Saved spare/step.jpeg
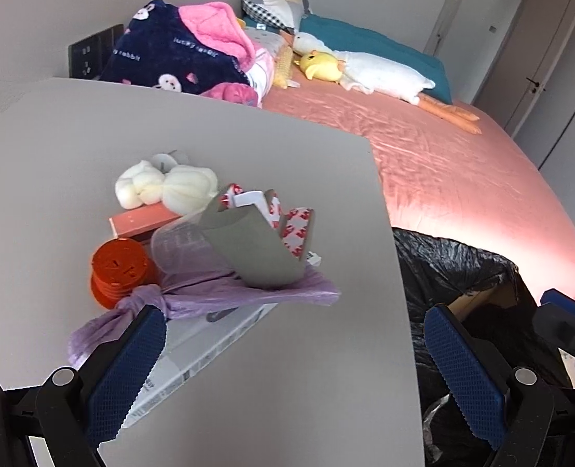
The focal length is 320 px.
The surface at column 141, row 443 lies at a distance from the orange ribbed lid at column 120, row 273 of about 93 millimeters.
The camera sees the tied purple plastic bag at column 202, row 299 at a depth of 152 millimeters.
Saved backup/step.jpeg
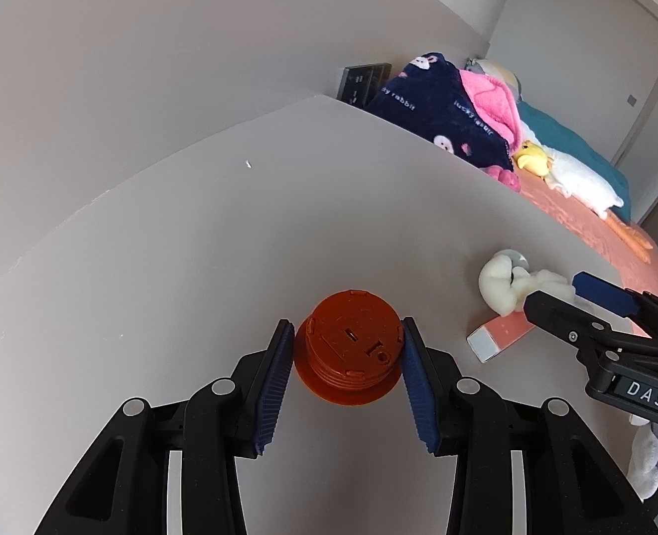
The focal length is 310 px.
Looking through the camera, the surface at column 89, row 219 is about 166 millimeters away.
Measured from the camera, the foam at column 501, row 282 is 159 millimeters away.
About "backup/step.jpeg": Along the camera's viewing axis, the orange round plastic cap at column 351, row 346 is 101 millimeters out.
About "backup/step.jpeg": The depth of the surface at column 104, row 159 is 169 millimeters.
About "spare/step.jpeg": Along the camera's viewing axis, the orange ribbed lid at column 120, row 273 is 157 millimeters out.
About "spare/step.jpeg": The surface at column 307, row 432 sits 155 millimeters from the camera.
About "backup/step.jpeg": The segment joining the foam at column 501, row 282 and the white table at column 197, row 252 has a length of 180 millimeters.
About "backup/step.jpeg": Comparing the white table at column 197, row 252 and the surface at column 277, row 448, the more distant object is the white table at column 197, row 252.
